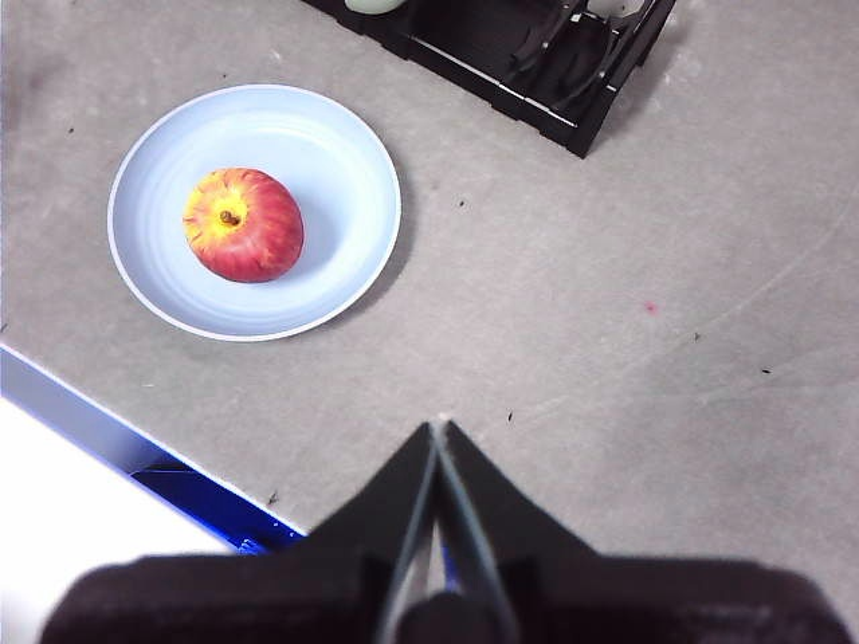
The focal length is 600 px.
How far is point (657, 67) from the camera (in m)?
0.505
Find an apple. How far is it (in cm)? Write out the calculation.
Pixel: (243, 215)
Edges: (184, 225), (302, 225)
Apparent span = 302 - 184 = 118 px
Physical span ≈ 7.1 cm
Distance = focal length · physical span / apparent span = 600 · 7.1 / 118 = 36.1 cm
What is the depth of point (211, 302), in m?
0.418
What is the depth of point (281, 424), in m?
0.397
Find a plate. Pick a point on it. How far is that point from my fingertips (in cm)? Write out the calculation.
Where the fingertips would meet: at (439, 436), depth ≈ 13.4 cm
Plate: at (290, 133), depth ≈ 46.4 cm
Ahead = object depth - fingertip depth = 46.4 - 13.4 = 33.0 cm
Right of the fingertips ≈ -11.4 cm
Down from the fingertips ≈ -16.9 cm
Straight-line distance = √(ahead² + right² + down²) = √(33.0² + (-11.4)² + (-16.9)²) = 38.8 cm
